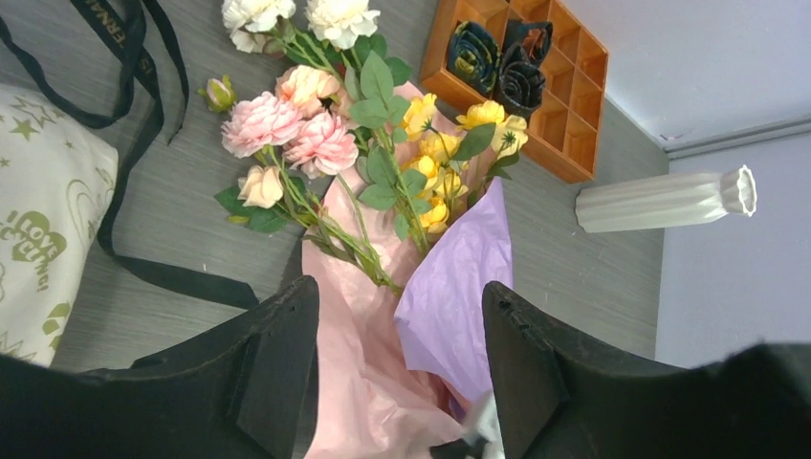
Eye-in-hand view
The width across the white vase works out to 3.0 in.
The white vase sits 23.5 in from the camera.
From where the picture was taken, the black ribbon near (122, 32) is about 14.2 in away.
